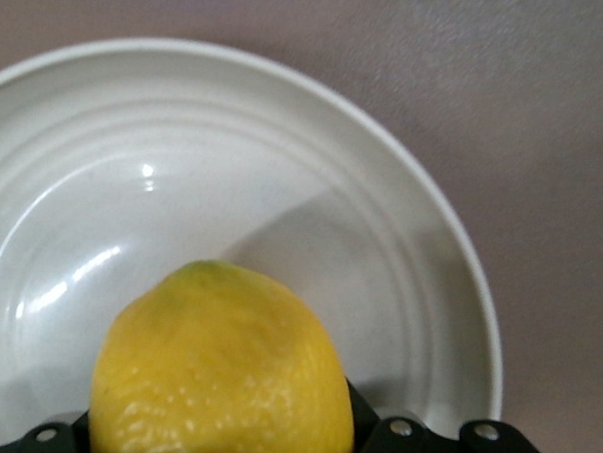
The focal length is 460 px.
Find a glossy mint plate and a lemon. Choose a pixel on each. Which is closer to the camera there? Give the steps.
Glossy mint plate: at (99, 166), depth ≈ 13.9 cm
Lemon: at (220, 390), depth ≈ 9.1 cm
Comparison: 9.1 < 13.9
Answer: lemon
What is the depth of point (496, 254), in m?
0.142
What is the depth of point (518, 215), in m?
0.141
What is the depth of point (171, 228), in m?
0.140
